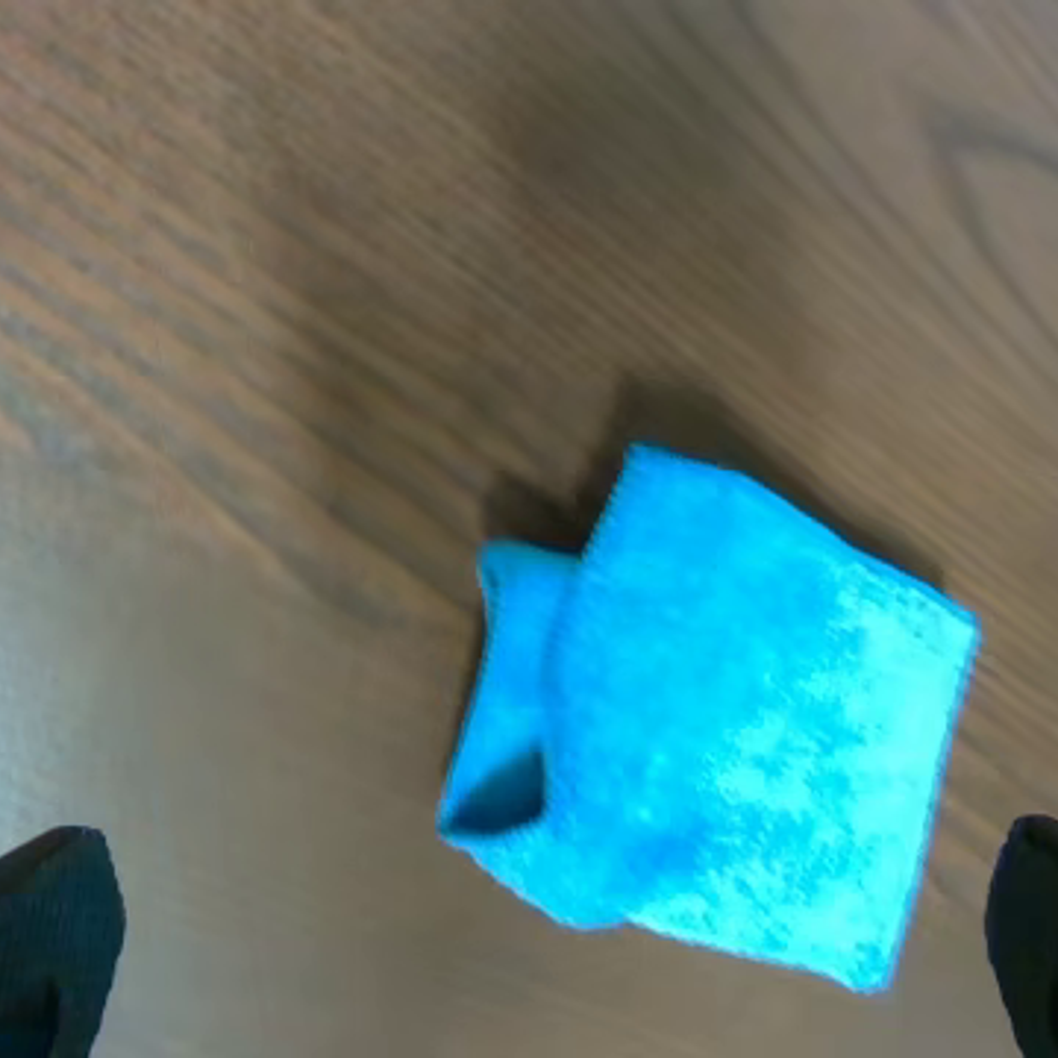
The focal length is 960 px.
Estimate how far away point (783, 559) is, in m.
0.277
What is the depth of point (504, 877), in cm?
25.7
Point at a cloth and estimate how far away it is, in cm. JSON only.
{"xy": [700, 759], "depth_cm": 27.5}
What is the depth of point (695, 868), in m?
0.273
